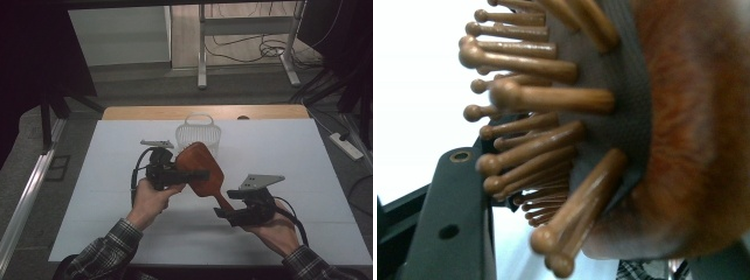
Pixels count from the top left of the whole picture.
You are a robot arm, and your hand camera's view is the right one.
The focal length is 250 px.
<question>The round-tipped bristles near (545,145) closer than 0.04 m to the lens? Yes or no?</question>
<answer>no</answer>
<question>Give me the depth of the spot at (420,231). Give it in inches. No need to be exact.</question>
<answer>The estimated depth of the spot at (420,231) from the camera is 2 in.</answer>
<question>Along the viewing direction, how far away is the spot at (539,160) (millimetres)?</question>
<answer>The spot at (539,160) lies at roughly 82 mm from the camera.</answer>
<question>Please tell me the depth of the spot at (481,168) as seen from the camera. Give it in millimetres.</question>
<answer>The z-distance from the camera to the spot at (481,168) is 74 mm.</answer>
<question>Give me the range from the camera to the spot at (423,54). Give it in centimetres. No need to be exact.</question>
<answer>The range from the camera to the spot at (423,54) is 30 cm.</answer>
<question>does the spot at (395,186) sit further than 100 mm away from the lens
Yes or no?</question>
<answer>yes</answer>
